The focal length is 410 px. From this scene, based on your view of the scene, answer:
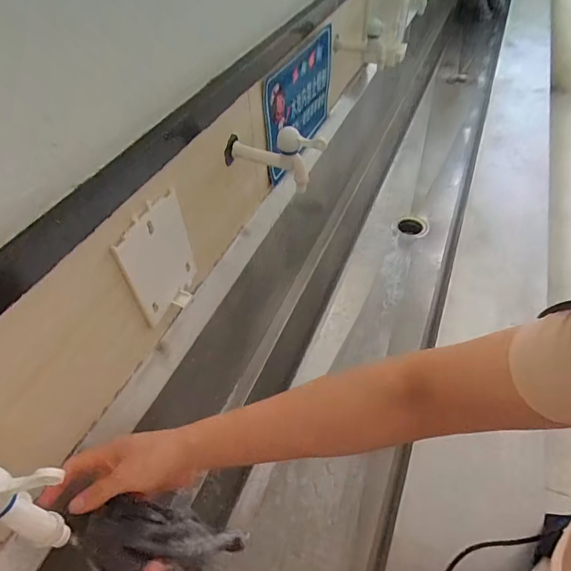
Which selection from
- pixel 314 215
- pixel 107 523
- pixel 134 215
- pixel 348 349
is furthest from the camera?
pixel 314 215

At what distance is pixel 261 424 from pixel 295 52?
2.080ft

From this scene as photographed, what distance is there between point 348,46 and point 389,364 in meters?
0.809

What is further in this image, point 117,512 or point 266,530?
point 266,530

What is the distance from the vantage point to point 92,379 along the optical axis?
1.803ft

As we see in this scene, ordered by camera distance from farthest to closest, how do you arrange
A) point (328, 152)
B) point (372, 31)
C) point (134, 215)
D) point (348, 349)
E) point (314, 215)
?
point (314, 215) > point (328, 152) > point (348, 349) > point (372, 31) > point (134, 215)

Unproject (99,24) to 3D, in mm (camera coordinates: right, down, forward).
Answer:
(-265, -372, 587)

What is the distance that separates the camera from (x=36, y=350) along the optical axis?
0.522m

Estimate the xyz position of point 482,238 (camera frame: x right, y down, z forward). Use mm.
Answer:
(482, -116, 1008)

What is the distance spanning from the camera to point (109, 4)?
56.2 cm

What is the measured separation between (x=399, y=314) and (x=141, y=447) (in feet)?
2.984

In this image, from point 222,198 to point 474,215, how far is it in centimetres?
68.4

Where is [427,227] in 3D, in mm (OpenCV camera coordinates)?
(494, -202, 1427)

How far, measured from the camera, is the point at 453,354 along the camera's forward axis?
14.20 inches

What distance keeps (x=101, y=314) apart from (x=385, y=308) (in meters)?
0.833

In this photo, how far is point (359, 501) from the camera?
77.7cm

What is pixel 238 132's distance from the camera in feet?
2.055

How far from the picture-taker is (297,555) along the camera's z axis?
746mm

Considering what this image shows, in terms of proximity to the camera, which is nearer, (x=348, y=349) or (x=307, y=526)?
(x=307, y=526)

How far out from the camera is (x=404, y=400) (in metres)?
0.380

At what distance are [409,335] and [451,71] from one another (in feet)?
5.110

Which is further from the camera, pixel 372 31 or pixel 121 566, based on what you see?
pixel 372 31

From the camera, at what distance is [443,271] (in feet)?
4.022
